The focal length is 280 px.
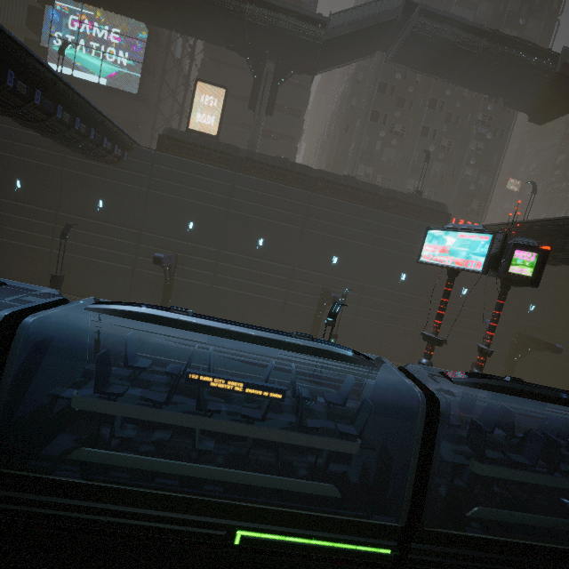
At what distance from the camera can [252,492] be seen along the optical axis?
21.7 ft

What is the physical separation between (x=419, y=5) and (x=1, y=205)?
3394 cm

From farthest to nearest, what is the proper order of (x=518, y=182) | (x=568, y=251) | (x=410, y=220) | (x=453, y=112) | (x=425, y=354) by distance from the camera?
(x=518, y=182) > (x=453, y=112) > (x=410, y=220) > (x=568, y=251) > (x=425, y=354)

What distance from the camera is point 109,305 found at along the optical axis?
5.92 meters

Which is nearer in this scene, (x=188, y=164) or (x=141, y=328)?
(x=141, y=328)

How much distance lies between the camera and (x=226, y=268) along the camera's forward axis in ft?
73.4

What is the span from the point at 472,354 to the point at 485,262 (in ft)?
63.6

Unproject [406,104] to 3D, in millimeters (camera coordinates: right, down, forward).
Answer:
(14099, -20764, 32812)

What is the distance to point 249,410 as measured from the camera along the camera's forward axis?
19.7ft

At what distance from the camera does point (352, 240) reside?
23.1 m

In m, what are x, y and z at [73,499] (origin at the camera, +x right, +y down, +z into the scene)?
(-3.86, 3.93, 5.20)

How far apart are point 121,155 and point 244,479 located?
21782 mm

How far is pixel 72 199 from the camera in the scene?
21.0m

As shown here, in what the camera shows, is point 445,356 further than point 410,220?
Yes

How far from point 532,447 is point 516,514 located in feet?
4.86

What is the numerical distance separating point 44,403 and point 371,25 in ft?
98.3

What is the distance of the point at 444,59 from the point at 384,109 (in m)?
7.32

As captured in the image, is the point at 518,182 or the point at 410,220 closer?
the point at 410,220

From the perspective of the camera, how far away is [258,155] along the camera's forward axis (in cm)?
2223

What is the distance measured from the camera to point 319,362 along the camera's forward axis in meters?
20.1

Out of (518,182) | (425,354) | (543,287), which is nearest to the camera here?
(425,354)

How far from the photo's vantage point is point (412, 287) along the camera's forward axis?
78.9ft

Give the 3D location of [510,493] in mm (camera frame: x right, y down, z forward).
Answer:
(6617, 6123, 8320)
